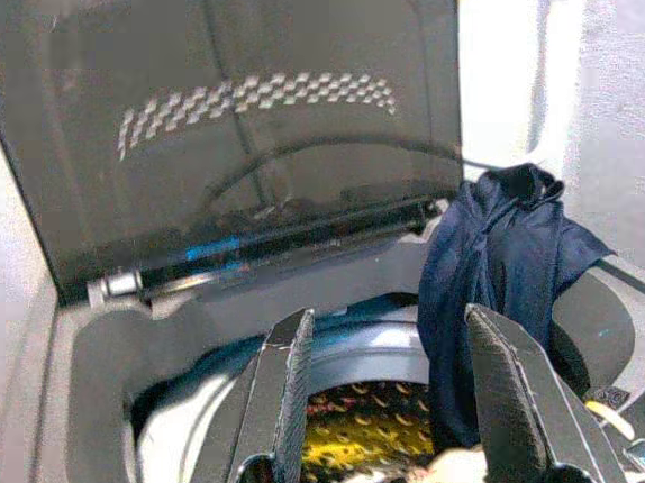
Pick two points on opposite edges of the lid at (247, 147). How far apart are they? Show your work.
Actual size ≈ 42.9 cm
Opposite edges: (6, 147), (459, 147)
Size in pixels = 459 - 6 = 453 px
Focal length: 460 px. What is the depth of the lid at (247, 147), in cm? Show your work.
Distance from the camera = focal length * actual size / size in pixels = 460 * 42.9 / 453 = 43.6 cm
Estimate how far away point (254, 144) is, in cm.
43.2
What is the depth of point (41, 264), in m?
0.381
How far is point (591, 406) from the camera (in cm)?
26.4
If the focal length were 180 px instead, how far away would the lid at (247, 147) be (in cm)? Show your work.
Distance from the camera = focal length * actual size / size in pixels = 180 * 42.9 / 453 = 17.0 cm
